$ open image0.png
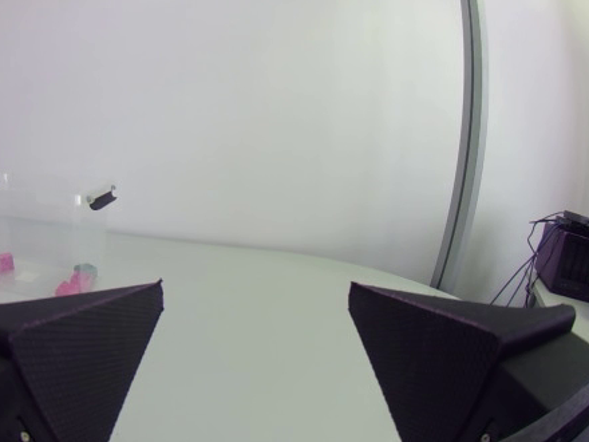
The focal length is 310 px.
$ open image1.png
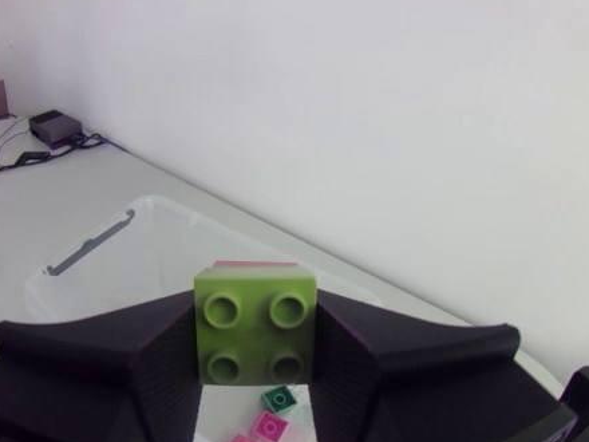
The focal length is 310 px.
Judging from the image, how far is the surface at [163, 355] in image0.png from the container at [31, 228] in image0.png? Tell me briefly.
approx 10.1 inches
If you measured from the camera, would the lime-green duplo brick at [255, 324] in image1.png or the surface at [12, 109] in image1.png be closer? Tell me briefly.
Looks like the lime-green duplo brick at [255, 324] in image1.png.
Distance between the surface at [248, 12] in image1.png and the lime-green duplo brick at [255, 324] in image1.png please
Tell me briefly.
20.1 inches
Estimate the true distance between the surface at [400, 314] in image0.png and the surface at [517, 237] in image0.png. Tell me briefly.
Roughly 53.8 inches in a straight line.
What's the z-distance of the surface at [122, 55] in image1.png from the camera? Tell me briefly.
It's about 23.0 inches away.
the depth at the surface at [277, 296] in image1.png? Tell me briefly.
About 3.2 inches from the camera.
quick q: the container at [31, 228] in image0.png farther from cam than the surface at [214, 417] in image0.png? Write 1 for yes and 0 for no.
1
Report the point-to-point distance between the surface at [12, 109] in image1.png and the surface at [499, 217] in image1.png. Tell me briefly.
Somewhere around 86.9 inches.
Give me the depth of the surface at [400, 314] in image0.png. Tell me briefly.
Its depth is about 2.9 inches.
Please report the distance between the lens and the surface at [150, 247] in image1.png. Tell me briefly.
13.0 inches from the camera.
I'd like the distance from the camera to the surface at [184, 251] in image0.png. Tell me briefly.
Approximately 27.3 inches.
